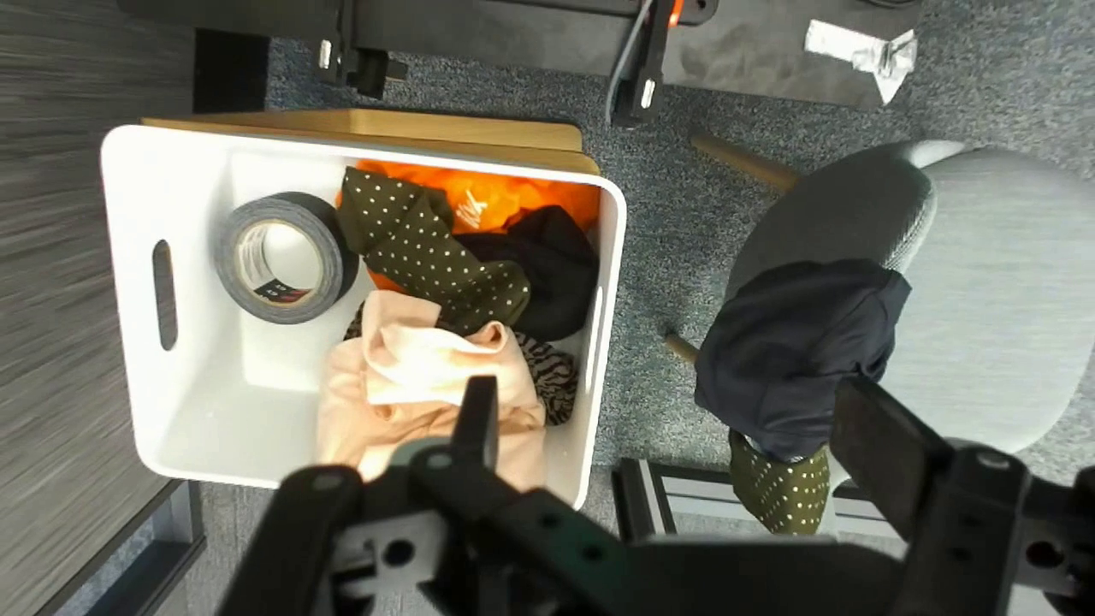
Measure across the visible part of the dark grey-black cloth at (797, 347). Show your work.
Real size ~ 18.1 cm
Edge pixels: (738, 432), (860, 259)
Size in the image = sqrt((860 - 738)**2 + (432 - 259)**2) = 212 px
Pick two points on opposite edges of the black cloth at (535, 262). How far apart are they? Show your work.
Real size ~ 12.1 cm
Edge pixels: (512, 226), (579, 329)
Size in the image = sqrt((579 - 512)**2 + (329 - 226)**2) = 123 px
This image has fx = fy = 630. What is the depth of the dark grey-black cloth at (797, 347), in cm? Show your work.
Distance = focal length * real size / size in the image = 630 * 18.1 / 212 = 53.8 cm
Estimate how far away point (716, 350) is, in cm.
58.1
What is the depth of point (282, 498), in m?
0.103
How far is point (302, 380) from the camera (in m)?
0.689
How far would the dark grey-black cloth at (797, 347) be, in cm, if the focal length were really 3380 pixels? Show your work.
Distance = focal length * real size / size in the image = 3380 * 18.1 / 212 = 288.6 cm
